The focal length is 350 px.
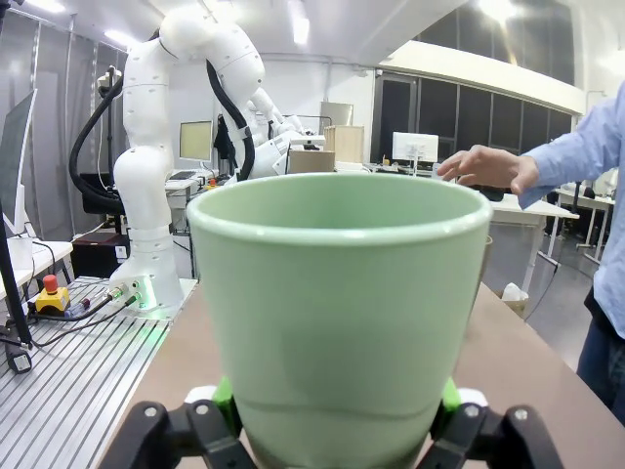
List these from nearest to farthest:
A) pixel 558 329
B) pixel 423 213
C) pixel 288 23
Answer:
pixel 423 213
pixel 558 329
pixel 288 23

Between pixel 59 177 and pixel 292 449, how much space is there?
15.870 ft

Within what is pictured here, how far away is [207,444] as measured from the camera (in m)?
0.078

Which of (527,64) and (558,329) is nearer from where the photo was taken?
(558,329)

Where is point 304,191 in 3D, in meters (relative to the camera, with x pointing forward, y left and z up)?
(0.120, 0.003, 0.019)

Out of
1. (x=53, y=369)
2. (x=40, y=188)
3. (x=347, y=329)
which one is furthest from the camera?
(x=40, y=188)

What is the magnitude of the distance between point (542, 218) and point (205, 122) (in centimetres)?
283.7

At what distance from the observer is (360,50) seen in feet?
15.391

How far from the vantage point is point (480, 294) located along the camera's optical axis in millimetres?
655

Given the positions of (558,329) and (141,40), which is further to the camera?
(141,40)

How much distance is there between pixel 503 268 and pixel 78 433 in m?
3.629

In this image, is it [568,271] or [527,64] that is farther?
[527,64]

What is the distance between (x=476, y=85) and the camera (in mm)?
5465

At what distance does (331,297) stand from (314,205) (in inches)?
2.57

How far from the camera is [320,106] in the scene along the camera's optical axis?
5525mm

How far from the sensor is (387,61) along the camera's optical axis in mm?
5313

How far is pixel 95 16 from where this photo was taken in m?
2.929

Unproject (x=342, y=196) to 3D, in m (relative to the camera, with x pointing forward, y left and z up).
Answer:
(0.120, -0.010, 0.017)

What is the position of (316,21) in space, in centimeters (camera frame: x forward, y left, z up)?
(371.3, -5.2, 277.7)

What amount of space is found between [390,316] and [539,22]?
796.0 centimetres

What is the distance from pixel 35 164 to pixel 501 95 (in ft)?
24.396

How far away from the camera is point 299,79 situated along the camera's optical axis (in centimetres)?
537.8

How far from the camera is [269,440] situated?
0.084 metres
